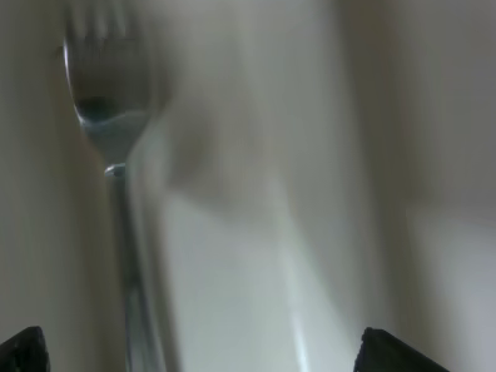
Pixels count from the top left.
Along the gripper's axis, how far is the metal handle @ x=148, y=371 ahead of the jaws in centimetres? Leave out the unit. 4
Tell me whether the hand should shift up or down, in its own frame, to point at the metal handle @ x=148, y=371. down
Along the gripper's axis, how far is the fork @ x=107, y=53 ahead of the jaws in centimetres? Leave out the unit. 9
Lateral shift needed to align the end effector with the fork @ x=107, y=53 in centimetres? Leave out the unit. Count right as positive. -4
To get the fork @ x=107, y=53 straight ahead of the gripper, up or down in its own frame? up
